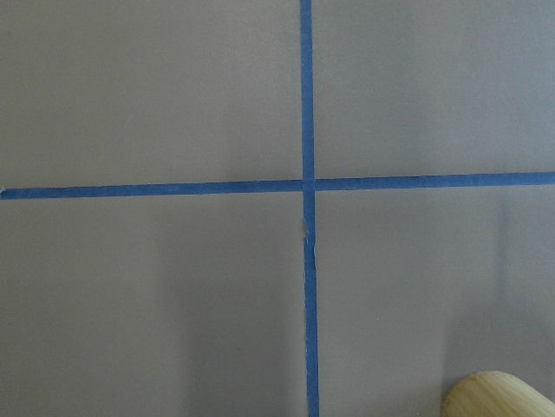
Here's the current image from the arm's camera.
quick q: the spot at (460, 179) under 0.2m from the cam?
no

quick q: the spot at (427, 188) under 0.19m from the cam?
no

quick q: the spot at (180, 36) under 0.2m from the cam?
no

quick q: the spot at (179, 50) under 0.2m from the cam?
no

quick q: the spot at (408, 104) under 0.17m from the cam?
no

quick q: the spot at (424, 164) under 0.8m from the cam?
yes

